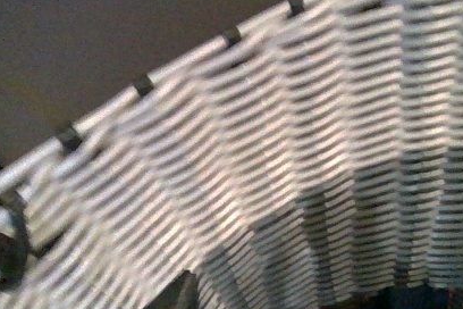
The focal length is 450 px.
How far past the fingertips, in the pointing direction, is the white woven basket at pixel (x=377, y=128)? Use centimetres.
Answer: About 17.2 centimeters
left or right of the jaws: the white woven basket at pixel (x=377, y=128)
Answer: Right
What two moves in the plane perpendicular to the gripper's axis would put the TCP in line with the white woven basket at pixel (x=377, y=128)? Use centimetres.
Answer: 4.6 centimeters to the right / 3.9 centimeters down
